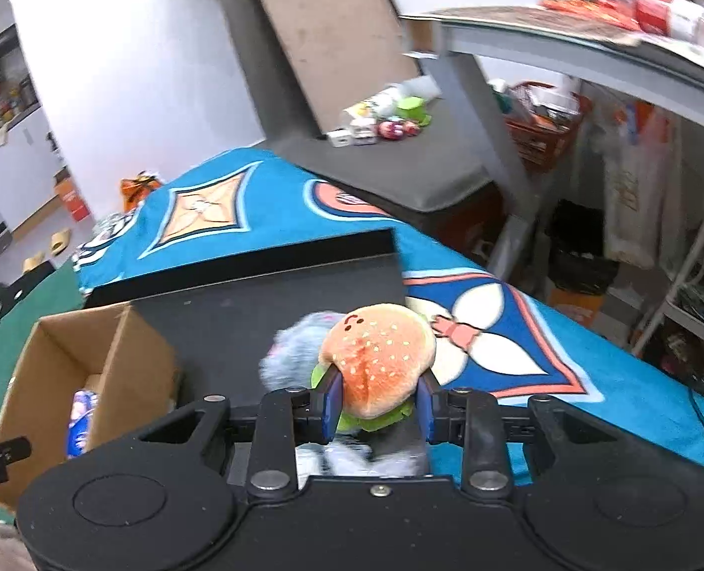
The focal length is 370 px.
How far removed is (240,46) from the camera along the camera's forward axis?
24.16 inches

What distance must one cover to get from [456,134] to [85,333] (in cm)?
65.8

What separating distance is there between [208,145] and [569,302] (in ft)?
5.01

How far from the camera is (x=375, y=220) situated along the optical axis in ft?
1.39

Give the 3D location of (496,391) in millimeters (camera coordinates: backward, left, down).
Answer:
(-263, -110, 82)

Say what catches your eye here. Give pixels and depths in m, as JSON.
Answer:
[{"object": "black tray", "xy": [269, 303], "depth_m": 0.367}]

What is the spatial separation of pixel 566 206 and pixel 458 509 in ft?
2.56

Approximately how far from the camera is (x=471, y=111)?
0.36 meters

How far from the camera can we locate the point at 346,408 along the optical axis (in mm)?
126

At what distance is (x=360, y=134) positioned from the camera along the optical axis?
2.152ft

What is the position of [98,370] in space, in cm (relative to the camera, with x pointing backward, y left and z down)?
(-33.0, 27.8, 9.1)

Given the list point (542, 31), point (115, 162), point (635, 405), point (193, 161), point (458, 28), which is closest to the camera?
point (542, 31)

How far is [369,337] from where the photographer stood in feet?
0.44

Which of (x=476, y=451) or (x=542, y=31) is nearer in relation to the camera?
(x=476, y=451)

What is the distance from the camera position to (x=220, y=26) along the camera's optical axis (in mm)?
1234

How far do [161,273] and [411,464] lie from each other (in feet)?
1.12

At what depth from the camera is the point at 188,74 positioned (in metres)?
1.27

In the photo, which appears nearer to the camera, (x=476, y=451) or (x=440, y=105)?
(x=476, y=451)
